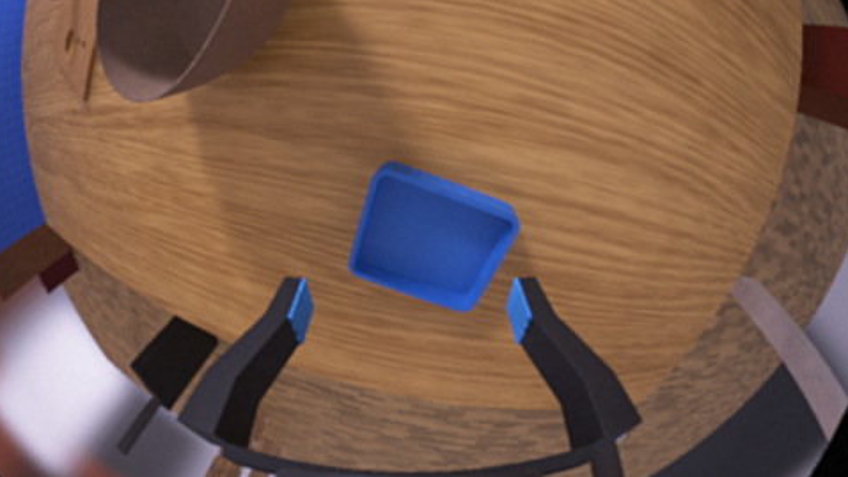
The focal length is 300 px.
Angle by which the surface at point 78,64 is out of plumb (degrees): 89°
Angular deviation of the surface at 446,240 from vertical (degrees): 90°
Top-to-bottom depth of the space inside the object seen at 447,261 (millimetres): 14 millimetres
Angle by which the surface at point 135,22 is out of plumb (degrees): 12°
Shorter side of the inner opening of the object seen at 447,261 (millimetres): 74 millimetres
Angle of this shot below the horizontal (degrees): 60°
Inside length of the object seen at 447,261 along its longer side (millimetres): 86 millimetres
